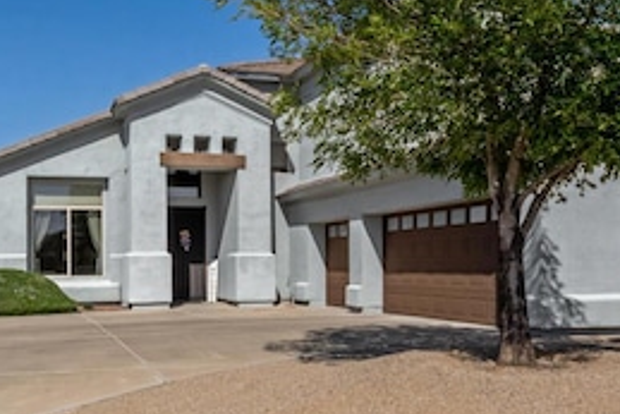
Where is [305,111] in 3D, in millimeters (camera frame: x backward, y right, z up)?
(-8315, -81, 989)

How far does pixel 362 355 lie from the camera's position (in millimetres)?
10243

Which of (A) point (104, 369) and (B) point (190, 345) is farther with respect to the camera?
(B) point (190, 345)

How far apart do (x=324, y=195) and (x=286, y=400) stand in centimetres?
1464

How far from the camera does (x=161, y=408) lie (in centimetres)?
672

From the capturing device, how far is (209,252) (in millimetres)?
23665

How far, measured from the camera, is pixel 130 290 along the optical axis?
803 inches

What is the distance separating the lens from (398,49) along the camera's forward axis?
7343 mm

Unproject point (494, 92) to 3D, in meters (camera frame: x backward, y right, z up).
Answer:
(-7.39, 1.64, 1.01)

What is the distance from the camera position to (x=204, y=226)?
2405 cm

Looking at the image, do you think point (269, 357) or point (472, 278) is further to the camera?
point (472, 278)

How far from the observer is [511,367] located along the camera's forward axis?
7.90 meters

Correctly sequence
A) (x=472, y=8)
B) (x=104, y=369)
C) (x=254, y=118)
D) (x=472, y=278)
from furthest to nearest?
(x=254, y=118) > (x=472, y=278) > (x=104, y=369) > (x=472, y=8)

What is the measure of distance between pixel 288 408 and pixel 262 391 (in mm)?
716

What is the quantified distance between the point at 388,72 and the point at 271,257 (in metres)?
14.8

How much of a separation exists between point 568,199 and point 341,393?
9276 millimetres

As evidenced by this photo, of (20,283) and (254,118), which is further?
(254,118)

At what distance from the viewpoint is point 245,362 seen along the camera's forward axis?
34.2ft

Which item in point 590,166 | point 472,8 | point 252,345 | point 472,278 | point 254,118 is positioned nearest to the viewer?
point 472,8

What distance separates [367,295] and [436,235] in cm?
277

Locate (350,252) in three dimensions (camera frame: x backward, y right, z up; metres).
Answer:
(-19.77, 0.98, -1.21)

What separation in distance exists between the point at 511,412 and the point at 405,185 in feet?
38.0

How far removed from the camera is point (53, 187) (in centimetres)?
2115
